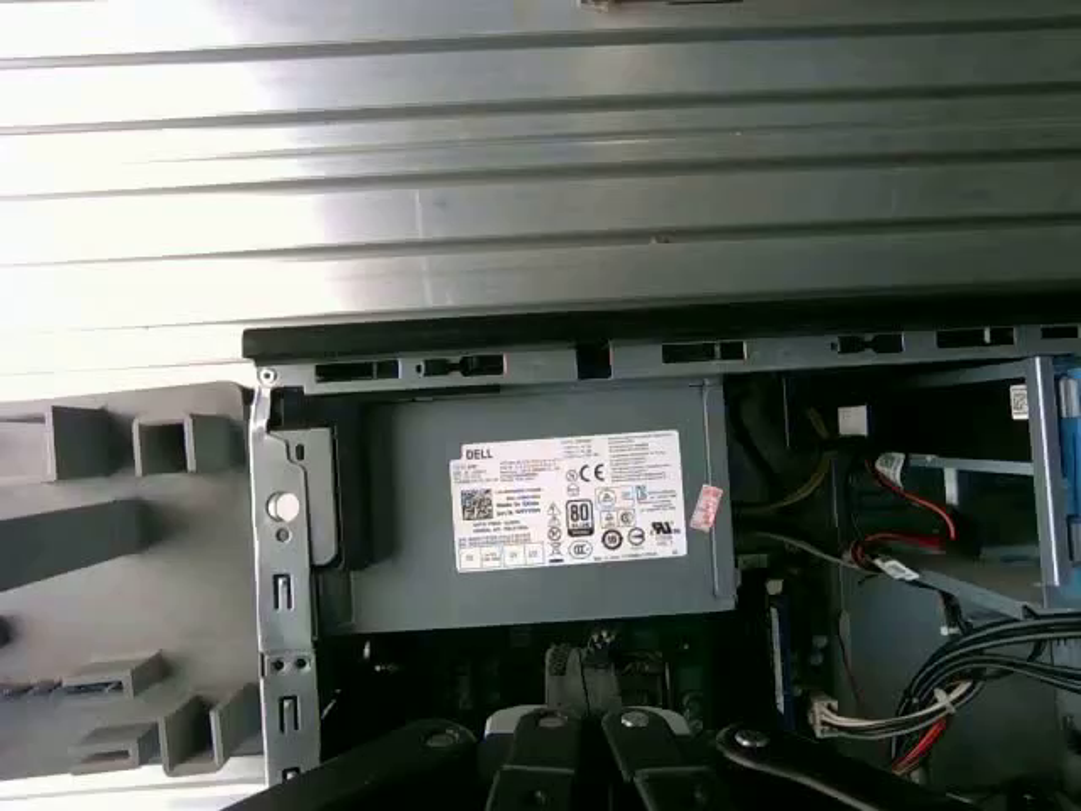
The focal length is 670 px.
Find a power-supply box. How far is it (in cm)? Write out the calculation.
Location: (541, 507)
Endpoints: (344, 516), (722, 494)
Apparent span = sqrt((722 - 344)**2 + (516 - 494)**2) = 379 px
True span ~ 12.4 cm
Depth = focal length * true span / apparent span = 670 * 12.4 / 379 = 21.9 cm
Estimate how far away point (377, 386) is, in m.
0.214
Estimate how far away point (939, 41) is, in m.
0.387
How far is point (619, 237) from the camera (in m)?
0.384
